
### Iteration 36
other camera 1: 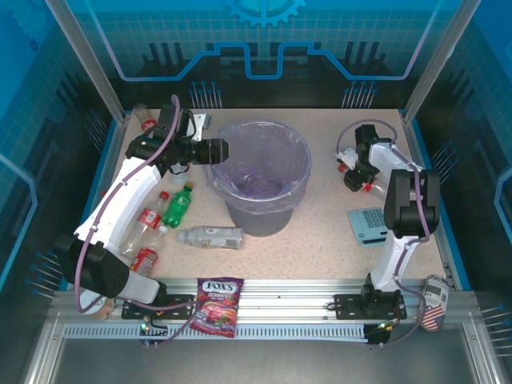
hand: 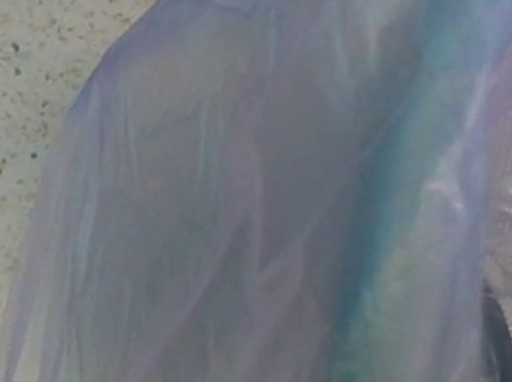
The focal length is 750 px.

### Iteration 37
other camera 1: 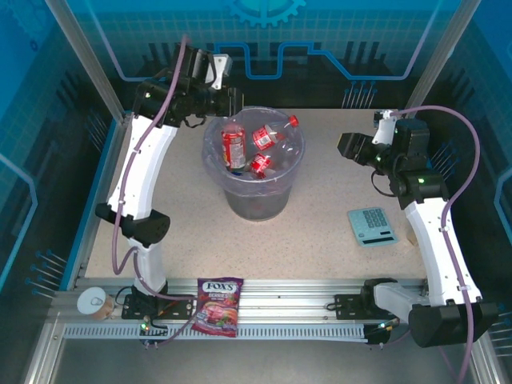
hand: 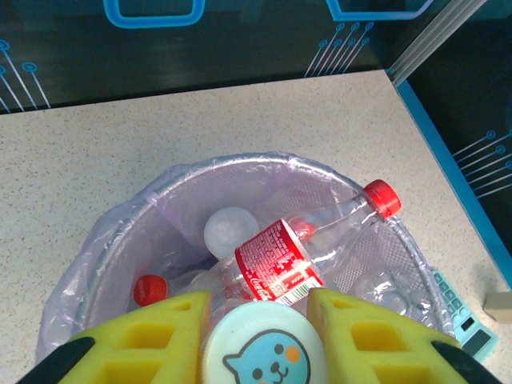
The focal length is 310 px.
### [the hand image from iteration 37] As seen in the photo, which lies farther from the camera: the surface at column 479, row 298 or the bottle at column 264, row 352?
surface at column 479, row 298

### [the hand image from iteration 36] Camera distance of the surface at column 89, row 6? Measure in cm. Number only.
36.5

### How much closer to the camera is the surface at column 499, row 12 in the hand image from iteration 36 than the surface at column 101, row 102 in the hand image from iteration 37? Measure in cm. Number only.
44.4

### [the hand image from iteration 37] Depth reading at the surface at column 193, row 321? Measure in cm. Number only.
6.9

